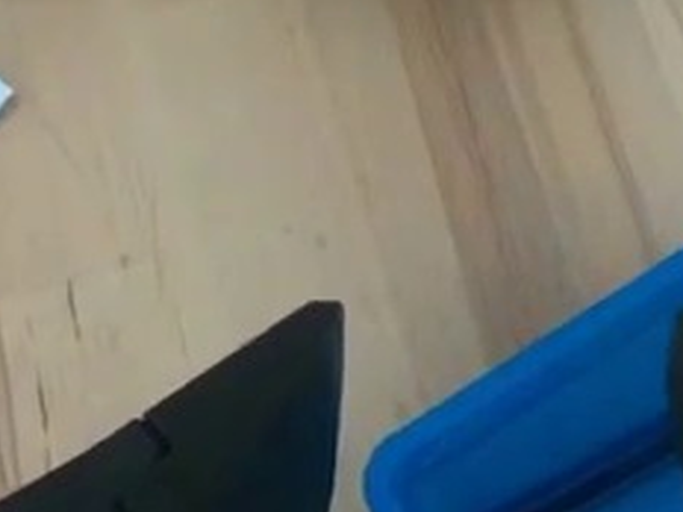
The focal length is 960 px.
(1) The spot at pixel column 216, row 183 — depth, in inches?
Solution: 9.3in
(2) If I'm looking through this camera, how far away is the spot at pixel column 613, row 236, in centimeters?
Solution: 24.4cm
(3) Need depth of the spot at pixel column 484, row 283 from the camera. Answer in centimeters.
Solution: 23.7cm
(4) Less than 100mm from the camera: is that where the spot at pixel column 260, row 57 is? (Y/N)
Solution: N
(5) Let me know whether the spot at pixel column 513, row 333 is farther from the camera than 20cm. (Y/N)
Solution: Y
